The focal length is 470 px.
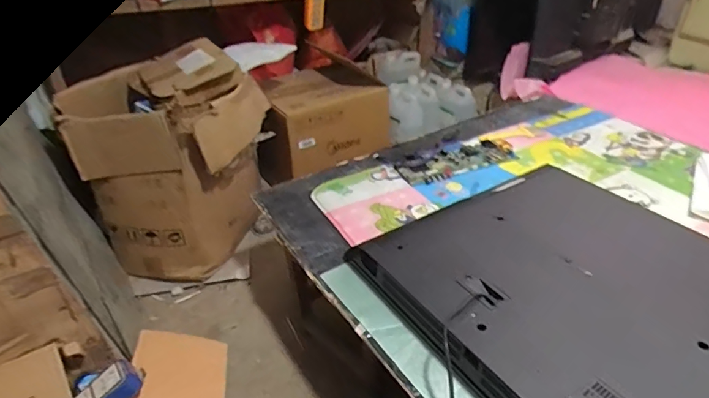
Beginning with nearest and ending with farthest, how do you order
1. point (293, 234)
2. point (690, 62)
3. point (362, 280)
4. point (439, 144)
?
point (362, 280)
point (293, 234)
point (439, 144)
point (690, 62)

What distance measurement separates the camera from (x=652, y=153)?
109.9 centimetres

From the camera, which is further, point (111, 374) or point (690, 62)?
point (690, 62)

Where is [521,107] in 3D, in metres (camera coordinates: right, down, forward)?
(0.499, -0.274, 1.393)

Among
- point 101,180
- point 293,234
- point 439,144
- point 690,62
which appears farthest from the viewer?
point 690,62

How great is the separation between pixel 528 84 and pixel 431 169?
70.3 centimetres

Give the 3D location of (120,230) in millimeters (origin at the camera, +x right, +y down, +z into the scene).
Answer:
(-554, 74, 1122)

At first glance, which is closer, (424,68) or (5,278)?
(5,278)

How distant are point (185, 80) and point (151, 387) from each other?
791 millimetres

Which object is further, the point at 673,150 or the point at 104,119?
the point at 673,150

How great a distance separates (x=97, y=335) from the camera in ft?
2.390

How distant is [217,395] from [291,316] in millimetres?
422

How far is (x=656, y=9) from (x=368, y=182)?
1.792 metres

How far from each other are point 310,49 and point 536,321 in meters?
1.468

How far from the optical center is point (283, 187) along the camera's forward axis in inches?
43.54

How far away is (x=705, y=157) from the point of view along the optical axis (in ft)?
3.422

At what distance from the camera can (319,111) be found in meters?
1.375

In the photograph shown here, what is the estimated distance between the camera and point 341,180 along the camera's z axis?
111.3cm

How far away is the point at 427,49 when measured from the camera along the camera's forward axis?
186.1 cm

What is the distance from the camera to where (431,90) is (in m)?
1.734

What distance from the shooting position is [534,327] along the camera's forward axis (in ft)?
2.328

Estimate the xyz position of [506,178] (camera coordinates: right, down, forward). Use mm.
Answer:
(344, -47, 1056)

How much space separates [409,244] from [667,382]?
1.368 ft
